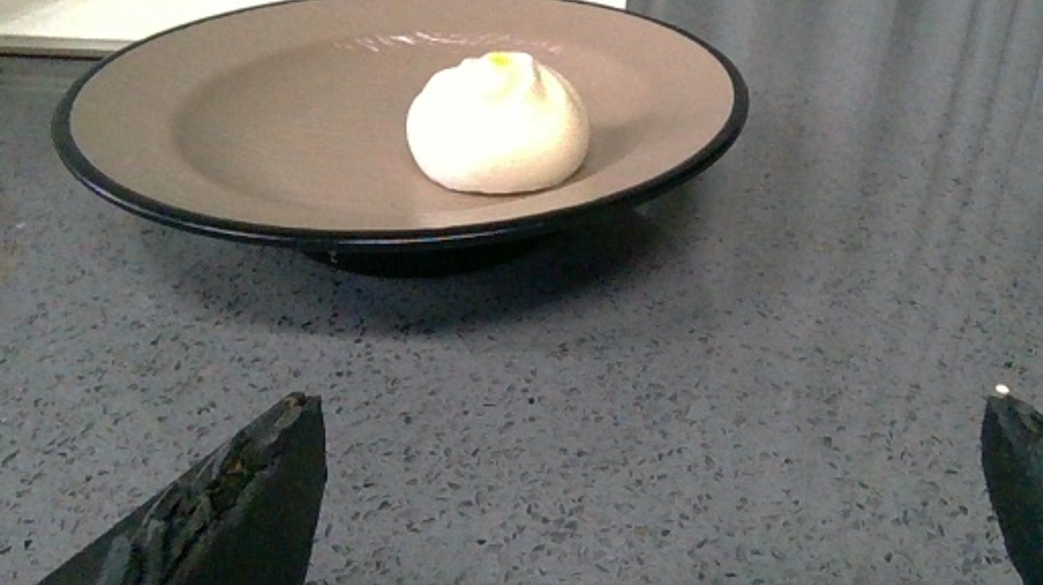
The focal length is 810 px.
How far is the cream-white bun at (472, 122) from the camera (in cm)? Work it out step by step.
Actual size ≈ 5.8 cm
Edge pixels: (407, 122), (588, 122)
Size in pixels = 588 − 407 = 181 px
Distance from the camera = focal length × actual size / size in pixels = 810 × 5.8 / 181 = 26.0 cm
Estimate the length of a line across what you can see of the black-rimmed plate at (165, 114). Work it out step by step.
Actual size ≈ 19.6 cm
Edge pixels: (53, 135), (739, 135)
Size in pixels = 739 − 53 = 686 px
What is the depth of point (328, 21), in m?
0.349
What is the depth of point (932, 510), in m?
0.183
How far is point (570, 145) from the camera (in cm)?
25.5
